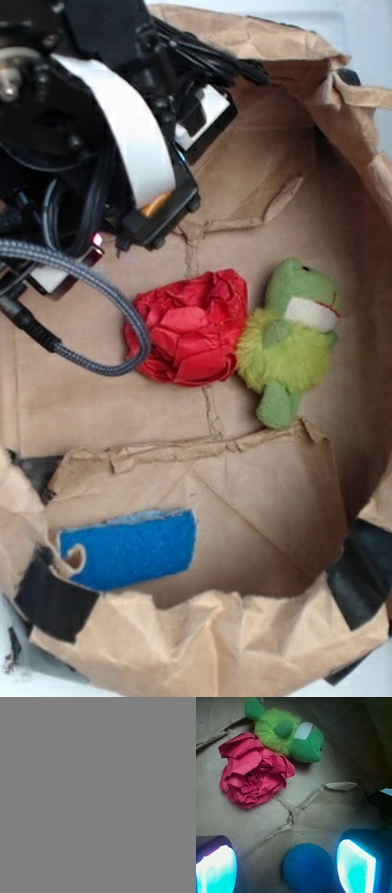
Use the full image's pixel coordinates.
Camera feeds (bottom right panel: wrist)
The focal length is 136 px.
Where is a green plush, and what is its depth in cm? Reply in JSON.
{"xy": [289, 734], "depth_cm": 10.5}
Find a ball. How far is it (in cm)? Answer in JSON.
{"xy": [308, 868], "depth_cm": 9.8}
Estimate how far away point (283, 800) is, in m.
0.132
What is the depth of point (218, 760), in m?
0.125
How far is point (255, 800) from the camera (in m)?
0.107
